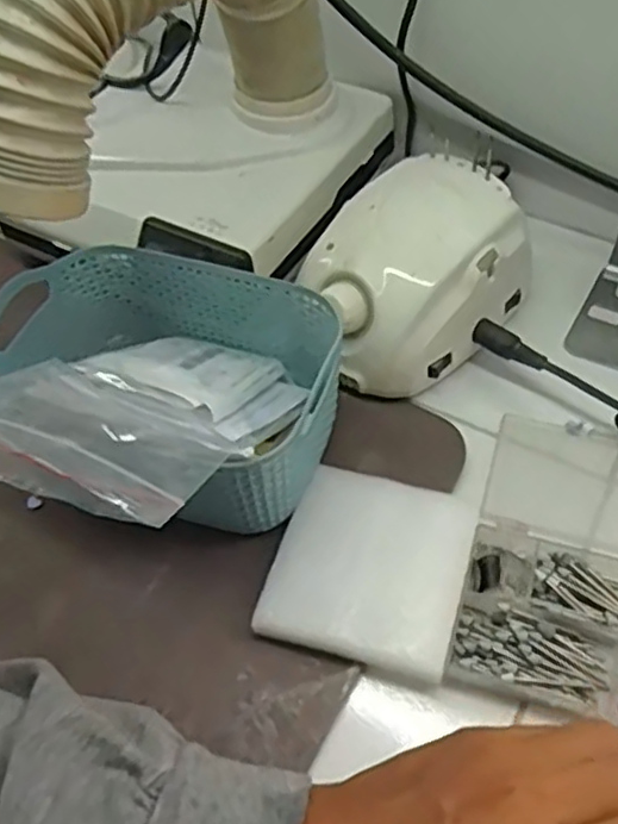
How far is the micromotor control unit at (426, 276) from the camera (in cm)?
47.5
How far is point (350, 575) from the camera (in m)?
0.38
